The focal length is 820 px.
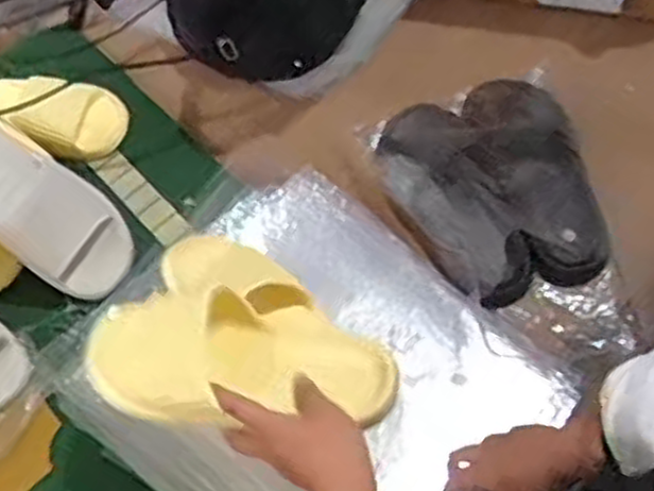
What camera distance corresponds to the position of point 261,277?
2.649 ft

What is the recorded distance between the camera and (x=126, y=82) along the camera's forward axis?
3.360ft

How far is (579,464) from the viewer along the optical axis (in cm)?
59.8

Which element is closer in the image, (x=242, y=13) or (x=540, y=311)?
(x=540, y=311)

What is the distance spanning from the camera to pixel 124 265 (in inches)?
35.32

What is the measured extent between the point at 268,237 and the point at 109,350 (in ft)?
0.843

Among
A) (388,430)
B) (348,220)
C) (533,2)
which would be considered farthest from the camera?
(533,2)

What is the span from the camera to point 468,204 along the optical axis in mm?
767

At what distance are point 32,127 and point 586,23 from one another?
67.9cm

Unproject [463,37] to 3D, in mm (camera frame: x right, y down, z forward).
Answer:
(174, -265, 1037)

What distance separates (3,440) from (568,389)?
0.570 metres

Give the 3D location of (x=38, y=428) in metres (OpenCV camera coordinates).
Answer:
(-0.292, 0.186, 0.846)

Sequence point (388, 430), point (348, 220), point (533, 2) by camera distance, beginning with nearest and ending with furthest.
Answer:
point (388, 430) → point (348, 220) → point (533, 2)

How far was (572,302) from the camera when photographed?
2.745 feet

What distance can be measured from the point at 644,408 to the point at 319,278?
41.2 centimetres

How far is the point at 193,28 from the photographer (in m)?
1.009

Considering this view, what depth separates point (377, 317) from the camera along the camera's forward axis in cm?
84.9

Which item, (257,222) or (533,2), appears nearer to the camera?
(257,222)

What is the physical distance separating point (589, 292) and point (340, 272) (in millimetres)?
262

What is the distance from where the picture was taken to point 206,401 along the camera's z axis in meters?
0.629

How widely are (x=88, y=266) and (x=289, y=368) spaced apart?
342 mm

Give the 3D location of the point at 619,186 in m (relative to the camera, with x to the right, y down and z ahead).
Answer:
(0.317, -0.064, 0.871)

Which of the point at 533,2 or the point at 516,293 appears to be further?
the point at 533,2
